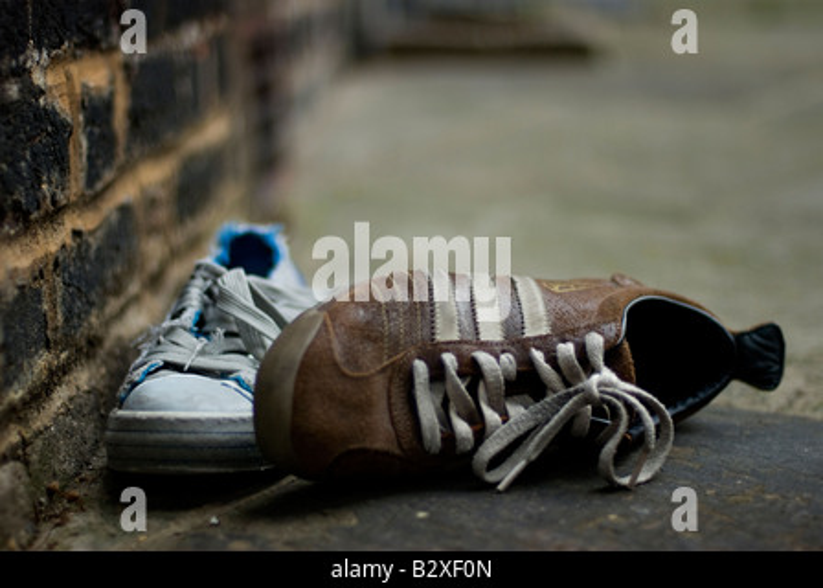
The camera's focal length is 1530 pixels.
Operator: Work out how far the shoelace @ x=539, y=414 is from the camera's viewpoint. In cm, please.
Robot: about 87.4 centimetres
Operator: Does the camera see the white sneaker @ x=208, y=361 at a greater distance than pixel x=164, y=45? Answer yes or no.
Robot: no
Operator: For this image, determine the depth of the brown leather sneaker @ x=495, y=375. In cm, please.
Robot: about 86.9 centimetres
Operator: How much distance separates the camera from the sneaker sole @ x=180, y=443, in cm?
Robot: about 86.1 centimetres
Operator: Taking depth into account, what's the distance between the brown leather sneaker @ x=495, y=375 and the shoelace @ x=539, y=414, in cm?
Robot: about 3.4 centimetres
